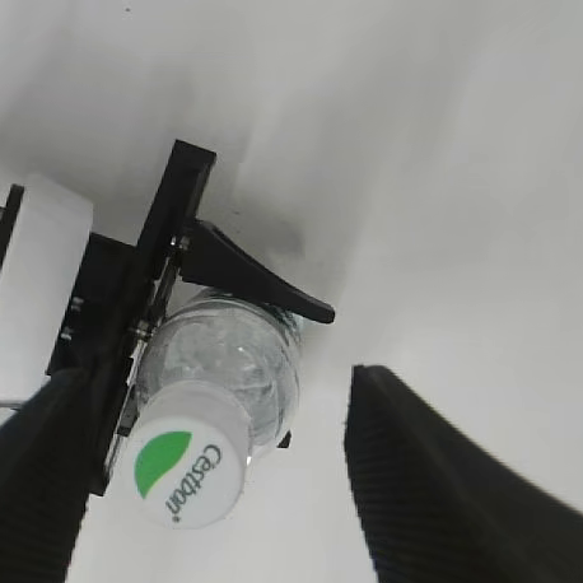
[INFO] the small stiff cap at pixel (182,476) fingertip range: 3.2 cm
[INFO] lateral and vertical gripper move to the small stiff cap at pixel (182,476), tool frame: 0.9 cm to the left; 2.8 cm down
